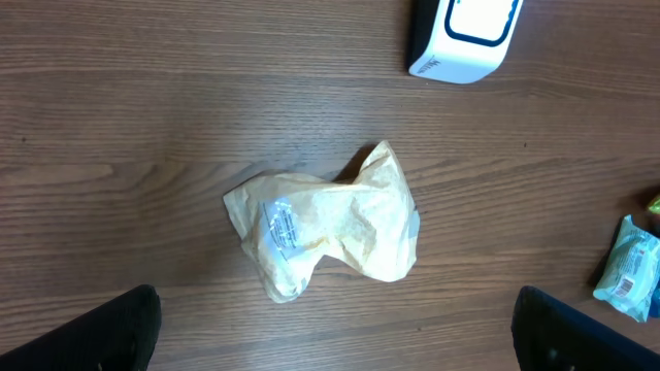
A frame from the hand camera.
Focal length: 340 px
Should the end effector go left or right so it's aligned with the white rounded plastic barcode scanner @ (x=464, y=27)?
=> The white rounded plastic barcode scanner @ (x=464, y=27)? right.
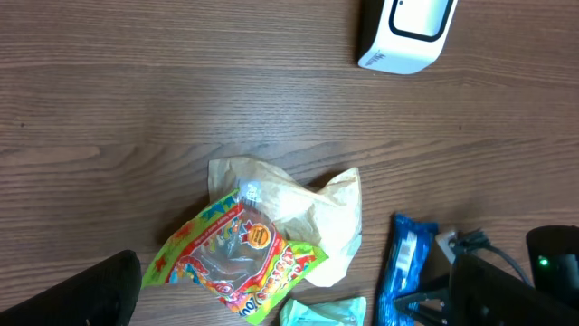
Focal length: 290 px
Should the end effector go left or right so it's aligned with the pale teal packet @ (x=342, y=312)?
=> The pale teal packet @ (x=342, y=312)? right.
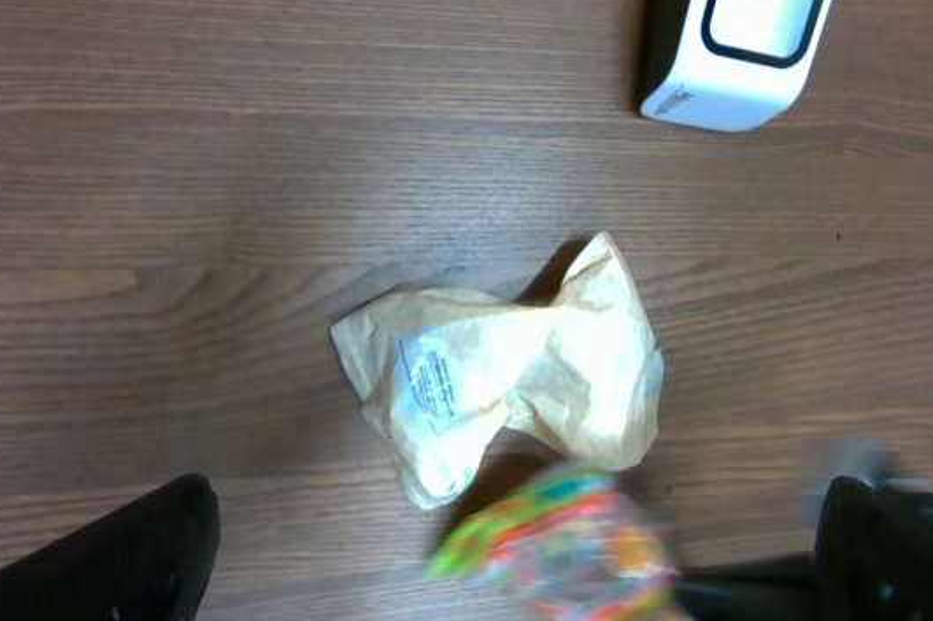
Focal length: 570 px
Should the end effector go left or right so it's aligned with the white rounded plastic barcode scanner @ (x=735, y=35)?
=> The white rounded plastic barcode scanner @ (x=735, y=35)? right.
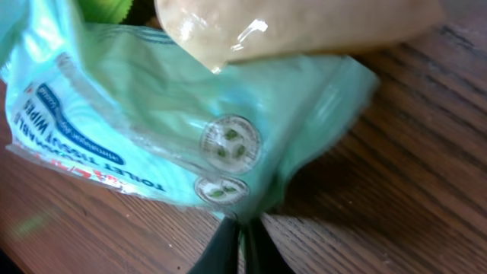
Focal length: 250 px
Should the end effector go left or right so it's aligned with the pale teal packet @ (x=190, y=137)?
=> The pale teal packet @ (x=190, y=137)? left.
